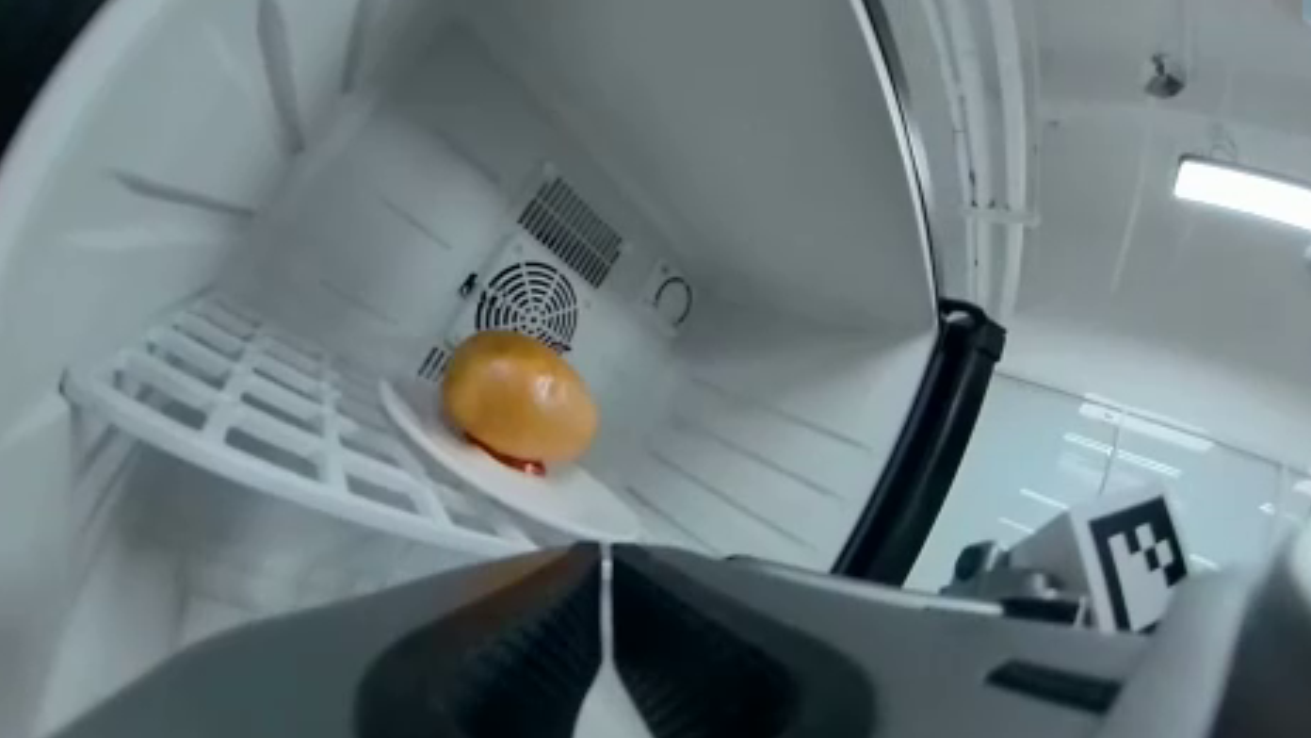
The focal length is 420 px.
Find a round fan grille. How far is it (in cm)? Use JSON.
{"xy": [529, 298], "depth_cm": 30.8}
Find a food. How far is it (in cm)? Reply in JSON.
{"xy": [515, 400], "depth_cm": 19.5}
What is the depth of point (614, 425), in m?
0.387
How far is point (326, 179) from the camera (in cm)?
21.1
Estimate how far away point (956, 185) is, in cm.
173.4
